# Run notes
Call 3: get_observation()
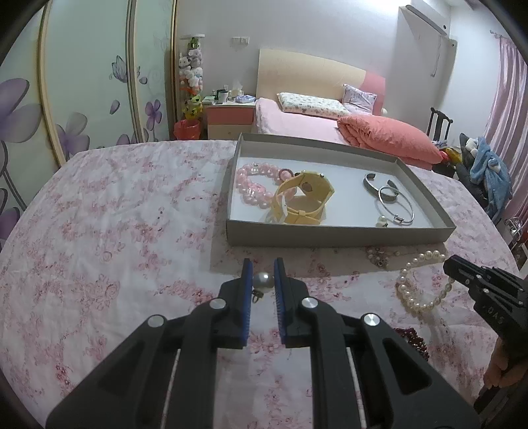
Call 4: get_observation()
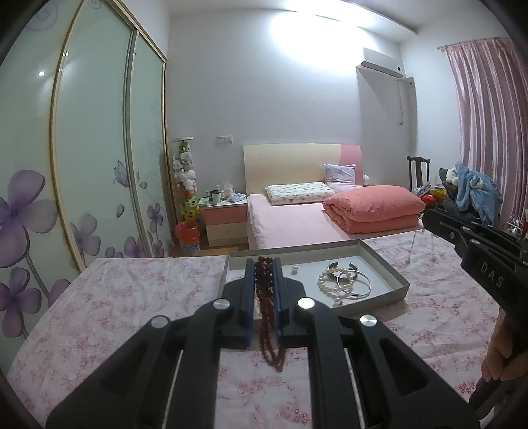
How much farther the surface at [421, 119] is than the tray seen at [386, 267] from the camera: 173.5 cm.
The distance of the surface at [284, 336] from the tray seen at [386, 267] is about 38.1 cm.
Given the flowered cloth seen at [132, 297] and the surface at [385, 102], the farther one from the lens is the surface at [385, 102].
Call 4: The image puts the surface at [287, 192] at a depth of 195.6 cm.
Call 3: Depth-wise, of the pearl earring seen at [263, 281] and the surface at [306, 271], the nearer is the pearl earring seen at [263, 281].
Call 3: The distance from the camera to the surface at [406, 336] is 12.7 cm.
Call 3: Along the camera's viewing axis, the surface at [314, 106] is 153.7 cm out.
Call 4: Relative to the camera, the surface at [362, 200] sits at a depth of 123.3 cm.
